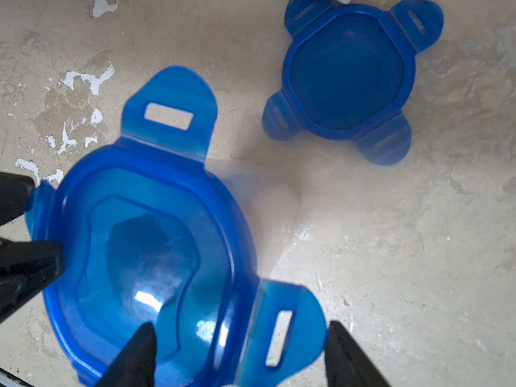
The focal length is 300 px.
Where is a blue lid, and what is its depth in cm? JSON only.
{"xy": [340, 97], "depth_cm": 21.0}
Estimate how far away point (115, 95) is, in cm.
28.4
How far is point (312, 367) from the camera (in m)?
0.228
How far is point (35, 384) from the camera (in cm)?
33.1
